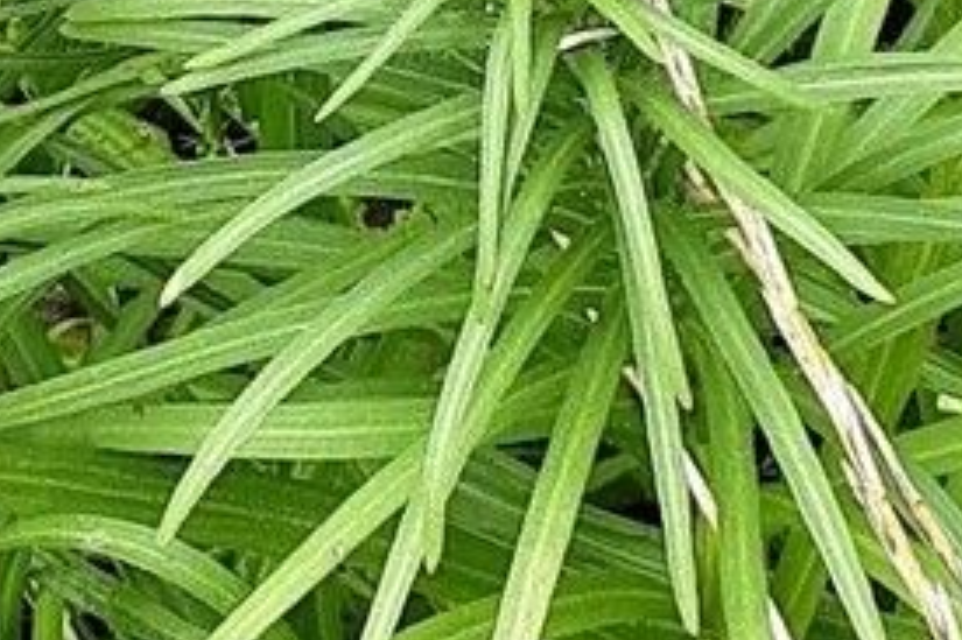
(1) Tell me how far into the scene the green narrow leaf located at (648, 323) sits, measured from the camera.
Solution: Measured from the camera, the green narrow leaf located at (648, 323) is 472 millimeters away.
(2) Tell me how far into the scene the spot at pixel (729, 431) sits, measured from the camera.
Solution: Measured from the camera, the spot at pixel (729, 431) is 489 millimeters away.
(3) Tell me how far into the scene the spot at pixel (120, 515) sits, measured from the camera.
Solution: Measured from the camera, the spot at pixel (120, 515) is 528 millimeters away.
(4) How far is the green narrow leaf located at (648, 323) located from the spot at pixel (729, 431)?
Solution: Between the green narrow leaf located at (648, 323) and the spot at pixel (729, 431), the distance is 23 millimeters.
